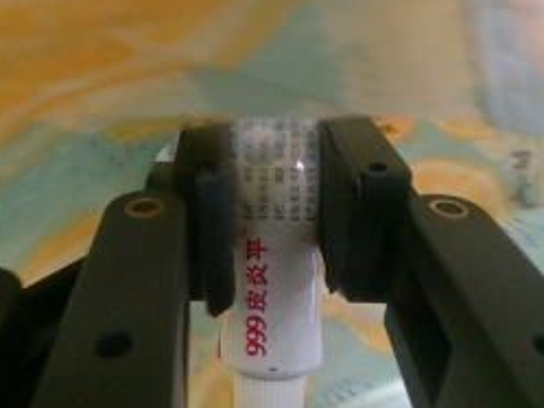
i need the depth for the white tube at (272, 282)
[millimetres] Roughly 98 millimetres.
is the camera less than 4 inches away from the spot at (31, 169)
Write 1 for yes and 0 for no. 0
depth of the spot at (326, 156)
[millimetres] Somewhere near 91 millimetres.
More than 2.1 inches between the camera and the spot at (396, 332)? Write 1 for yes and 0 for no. 1
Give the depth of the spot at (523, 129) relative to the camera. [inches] Its depth is about 6.9 inches.
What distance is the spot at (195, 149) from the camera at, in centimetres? Its depth is about 8.9 centimetres.
